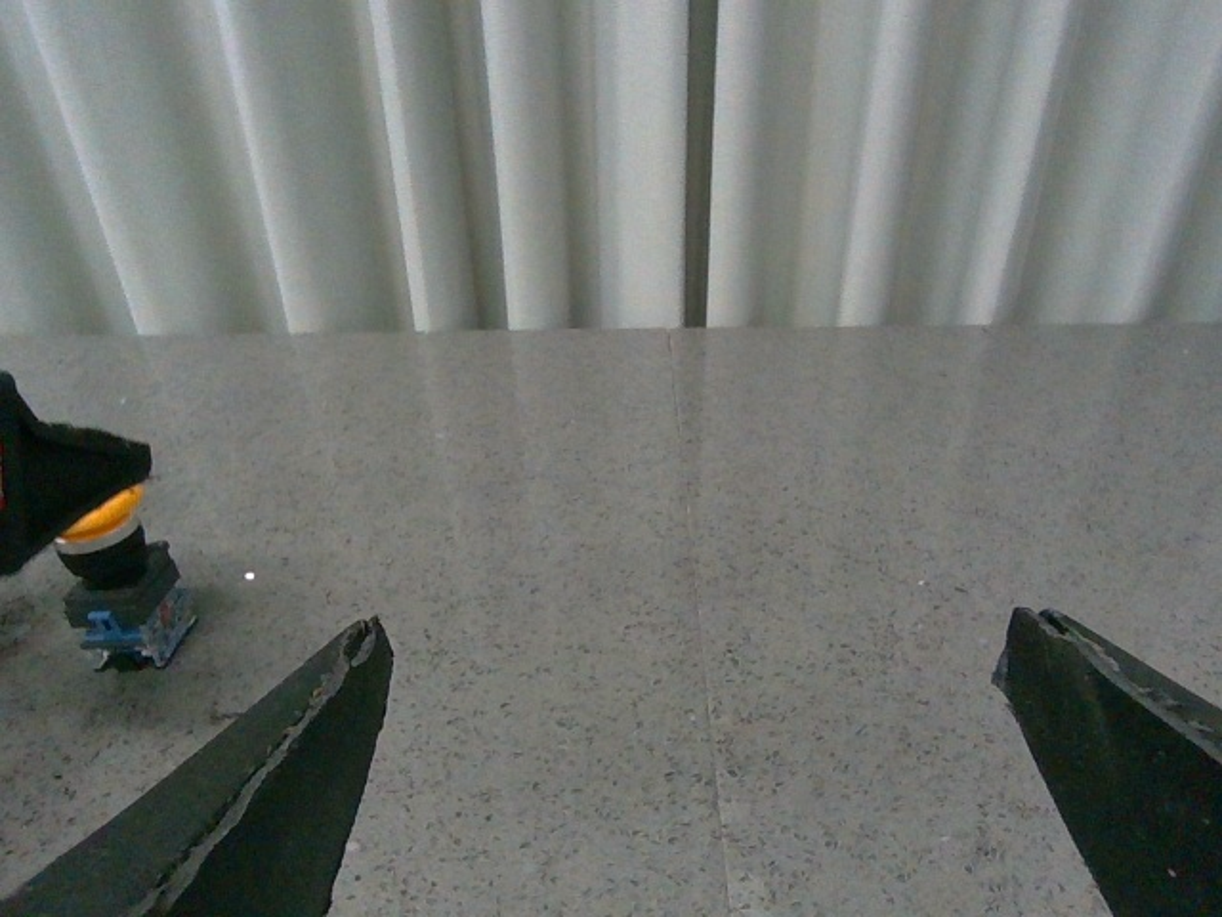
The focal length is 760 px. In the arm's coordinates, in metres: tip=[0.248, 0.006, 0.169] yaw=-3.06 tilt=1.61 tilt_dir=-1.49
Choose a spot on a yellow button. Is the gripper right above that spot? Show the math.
Yellow button: pixel (113, 562)
Going straight down, the gripper lands: below the image
Offset right in the image ≈ -0.203 m
Offset up in the image ≈ 0.159 m
Image right, in the arm's axes = (cos(yaw), sin(yaw)) = (cos(-3.06), sin(-3.06)) = (-0.997, -0.082)
Image up, in the arm's axes = (-sin(yaw), cos(yaw)) = (0.082, -0.997)
Move = offset right * image right + offset up * image up = -0.203 * (-0.997, -0.082) + 0.159 * (0.082, -0.997) = (0.215, -0.142) m
Target = tip + move = (0.248, 0.006) + (0.215, -0.142) = (0.463, -0.136) m
Distance to move = sqrt(0.215^2 + (-0.142)^2) = 0.258 m
Lined up (within 0.02 m)? 0.258 >= 0.02, so no
